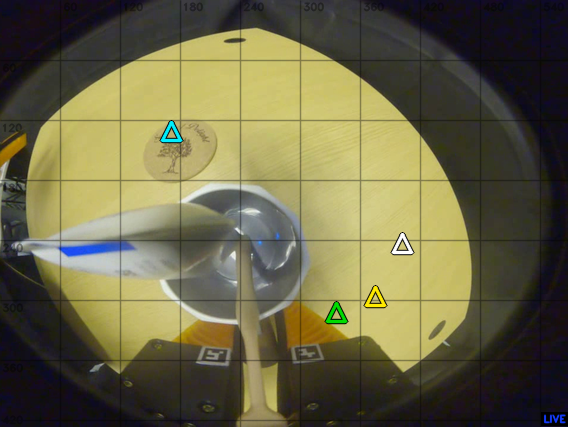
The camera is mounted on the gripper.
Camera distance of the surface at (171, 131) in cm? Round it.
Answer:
About 20 cm.
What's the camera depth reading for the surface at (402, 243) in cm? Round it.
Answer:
About 24 cm.
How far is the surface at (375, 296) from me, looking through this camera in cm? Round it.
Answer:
About 22 cm.
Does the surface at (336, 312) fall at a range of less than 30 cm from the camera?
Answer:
Yep.
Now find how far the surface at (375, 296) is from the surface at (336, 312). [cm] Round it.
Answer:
About 6 cm.
